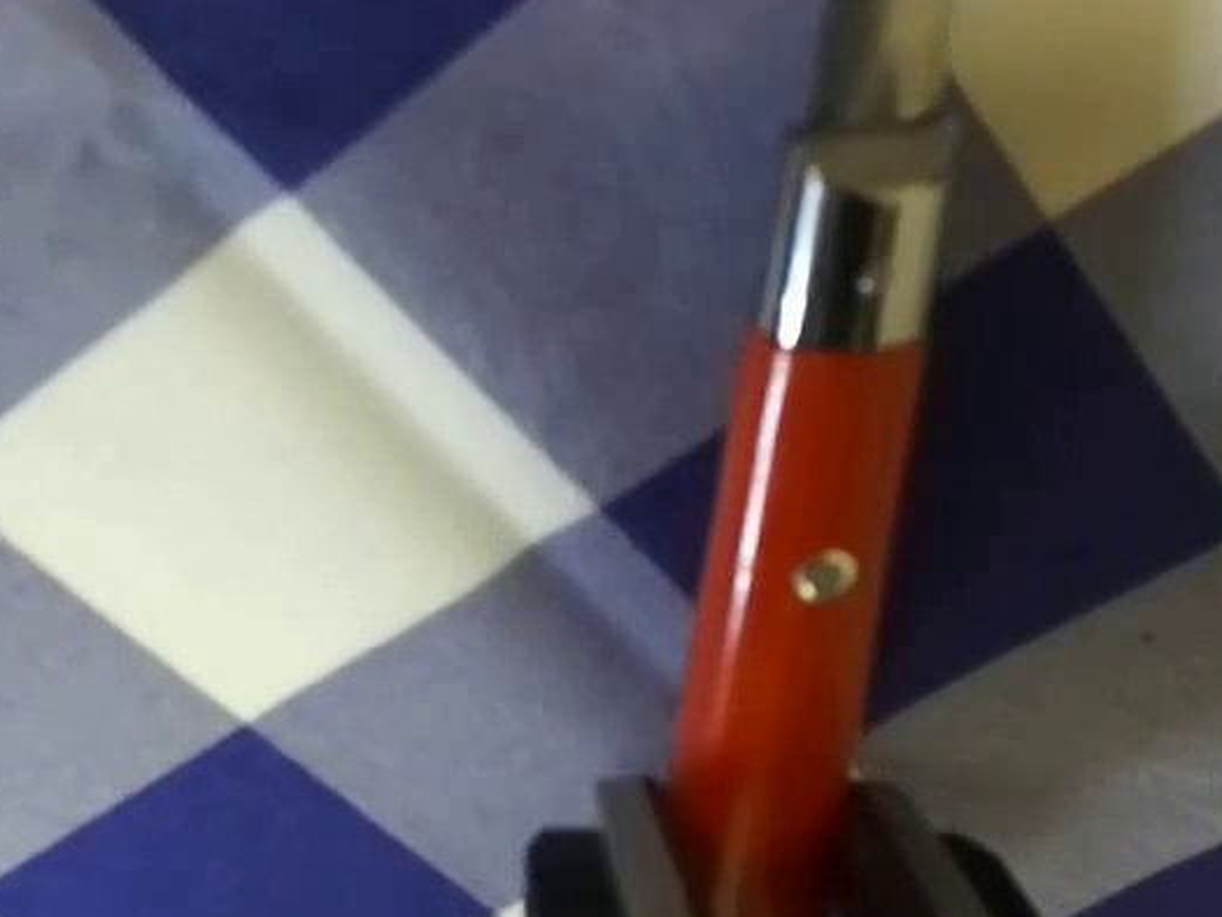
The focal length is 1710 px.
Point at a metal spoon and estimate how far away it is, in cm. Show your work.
Position in the image: (801, 494)
Edges: (724, 438), (909, 471)
Apparent size = sqrt((909 - 724)^2 + (471 - 438)^2) = 188 px
Physical size: about 1.5 cm
Depth = focal length * physical size / apparent size = 1710 * 1.5 / 188 = 13.6 cm
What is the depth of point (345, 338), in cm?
14.6
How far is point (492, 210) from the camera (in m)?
0.139
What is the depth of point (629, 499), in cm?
15.9
